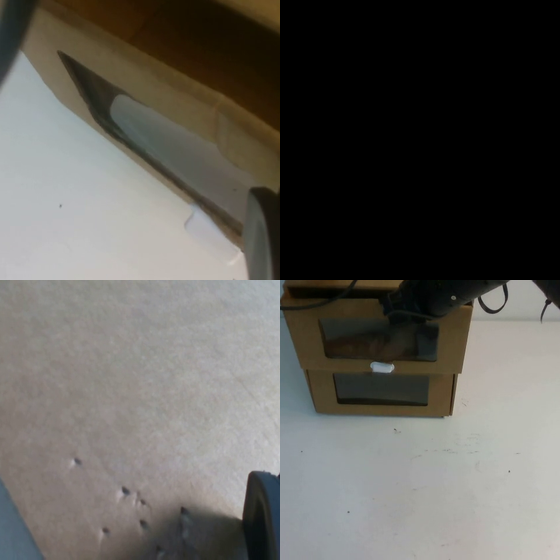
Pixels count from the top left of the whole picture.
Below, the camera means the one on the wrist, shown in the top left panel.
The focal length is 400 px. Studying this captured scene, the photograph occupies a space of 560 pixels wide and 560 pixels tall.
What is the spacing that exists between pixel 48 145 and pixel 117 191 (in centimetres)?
10.2

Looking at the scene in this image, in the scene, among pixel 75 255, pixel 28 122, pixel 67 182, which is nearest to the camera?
pixel 75 255

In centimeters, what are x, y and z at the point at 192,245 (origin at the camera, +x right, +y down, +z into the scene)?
(4.9, 10.0, 38.1)

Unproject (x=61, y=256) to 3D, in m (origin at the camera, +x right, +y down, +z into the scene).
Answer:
(-0.078, 0.116, 0.398)

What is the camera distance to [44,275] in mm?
392

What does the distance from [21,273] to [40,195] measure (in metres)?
0.080

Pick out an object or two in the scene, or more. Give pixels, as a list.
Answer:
- window [167, 142]

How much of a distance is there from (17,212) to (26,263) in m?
0.056

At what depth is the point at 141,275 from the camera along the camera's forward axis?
14.84 inches

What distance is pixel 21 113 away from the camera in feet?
1.581

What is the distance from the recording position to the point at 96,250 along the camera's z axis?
0.394 meters

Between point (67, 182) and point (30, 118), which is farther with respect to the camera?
point (30, 118)

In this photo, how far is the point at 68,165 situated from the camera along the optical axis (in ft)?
1.445

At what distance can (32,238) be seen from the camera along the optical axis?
1.350 feet

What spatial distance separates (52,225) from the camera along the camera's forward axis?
0.413 m

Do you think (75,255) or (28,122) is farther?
(28,122)

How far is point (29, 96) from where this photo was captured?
49.1cm

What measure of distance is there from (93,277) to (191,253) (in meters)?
0.096
